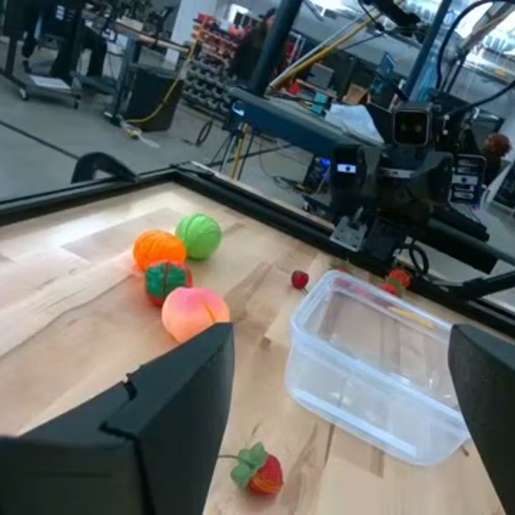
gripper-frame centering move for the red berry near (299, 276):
13 mm left and 116 mm down
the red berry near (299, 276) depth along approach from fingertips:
333 mm
